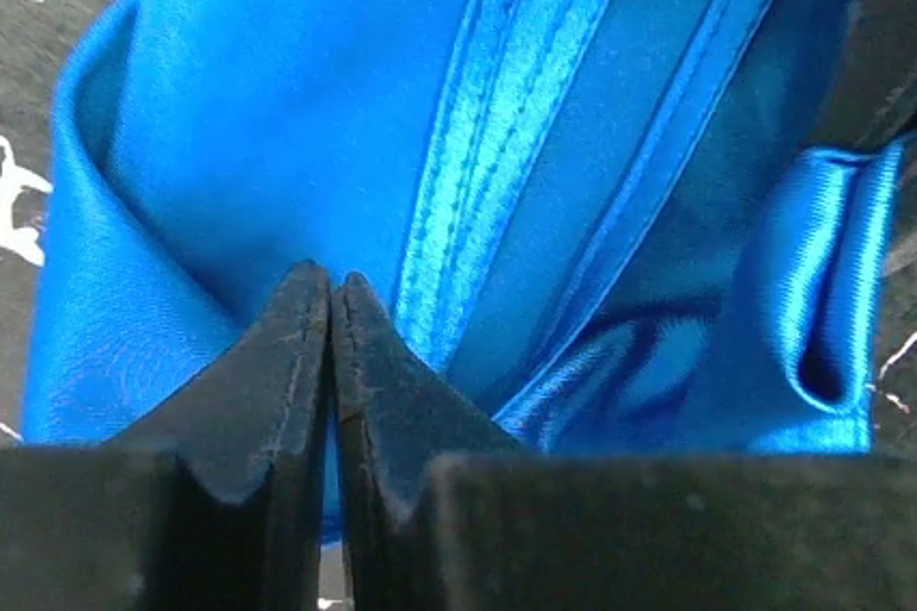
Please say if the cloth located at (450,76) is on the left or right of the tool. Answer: right
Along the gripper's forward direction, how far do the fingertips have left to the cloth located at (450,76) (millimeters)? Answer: 30 mm
